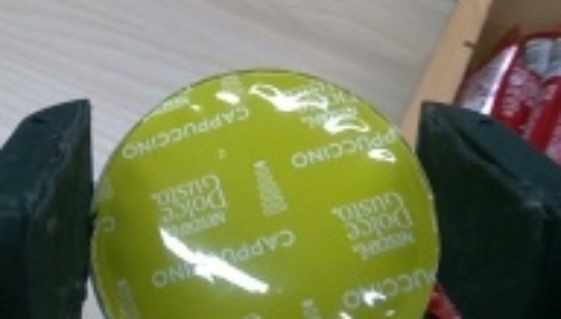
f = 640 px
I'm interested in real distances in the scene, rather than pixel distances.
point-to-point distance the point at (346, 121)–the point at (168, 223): 0.028 metres
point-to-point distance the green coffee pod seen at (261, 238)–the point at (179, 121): 0.020 metres
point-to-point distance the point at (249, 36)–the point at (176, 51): 0.041 metres
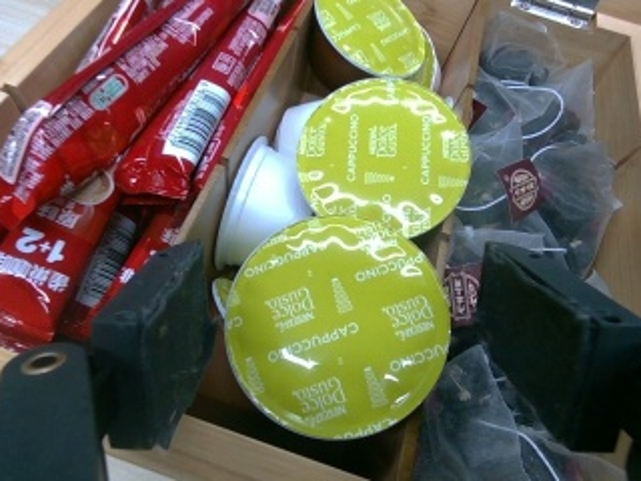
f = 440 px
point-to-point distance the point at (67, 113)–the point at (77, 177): 0.018 metres
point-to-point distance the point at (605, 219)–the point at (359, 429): 0.120 metres
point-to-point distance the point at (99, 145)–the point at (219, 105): 0.040 metres
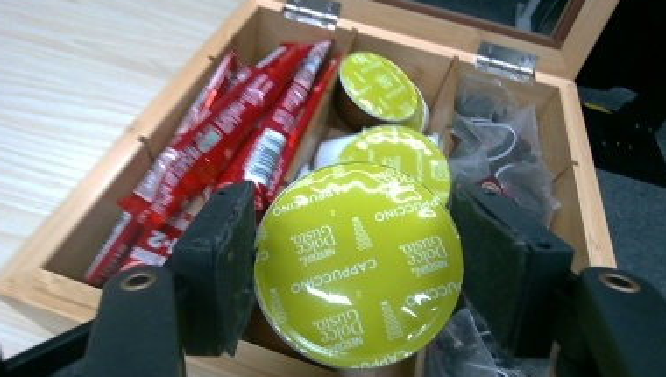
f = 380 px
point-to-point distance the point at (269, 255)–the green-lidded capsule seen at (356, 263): 0.019 metres
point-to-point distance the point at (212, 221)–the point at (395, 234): 0.038 metres
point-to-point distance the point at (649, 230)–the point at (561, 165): 1.191 metres
